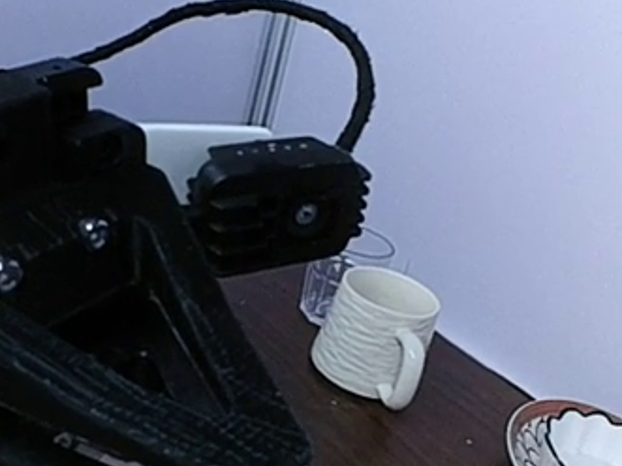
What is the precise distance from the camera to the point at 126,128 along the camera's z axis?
13.9cm

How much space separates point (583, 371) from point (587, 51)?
1.054ft

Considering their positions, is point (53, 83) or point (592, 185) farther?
point (592, 185)

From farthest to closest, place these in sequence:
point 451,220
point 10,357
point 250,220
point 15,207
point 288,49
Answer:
point 288,49 > point 451,220 > point 250,220 > point 15,207 > point 10,357

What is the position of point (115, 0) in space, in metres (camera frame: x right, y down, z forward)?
(-0.227, -0.284, 0.711)

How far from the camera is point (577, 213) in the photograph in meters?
0.611

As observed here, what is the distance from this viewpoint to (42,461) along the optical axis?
0.378 ft

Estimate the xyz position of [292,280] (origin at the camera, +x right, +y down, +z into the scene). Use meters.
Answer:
(-0.022, 0.055, 0.726)

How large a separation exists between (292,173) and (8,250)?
0.091m

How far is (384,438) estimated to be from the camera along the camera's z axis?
1.611 feet

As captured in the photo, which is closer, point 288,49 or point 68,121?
point 68,121

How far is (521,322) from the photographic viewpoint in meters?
0.656

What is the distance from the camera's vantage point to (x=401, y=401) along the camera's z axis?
499 millimetres

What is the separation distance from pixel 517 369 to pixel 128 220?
60.8 cm

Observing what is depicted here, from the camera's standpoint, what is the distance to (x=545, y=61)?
63.0 cm

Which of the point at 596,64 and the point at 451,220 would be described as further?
the point at 451,220

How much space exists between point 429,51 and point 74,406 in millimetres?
704

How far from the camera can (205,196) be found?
0.574ft

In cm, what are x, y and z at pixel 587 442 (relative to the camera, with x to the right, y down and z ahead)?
(24.5, 17.5, 50.2)

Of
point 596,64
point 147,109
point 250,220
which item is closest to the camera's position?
point 250,220

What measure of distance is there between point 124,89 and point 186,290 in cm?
71.8

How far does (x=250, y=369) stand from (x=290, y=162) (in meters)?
0.085

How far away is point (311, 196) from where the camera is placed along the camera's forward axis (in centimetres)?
19.1
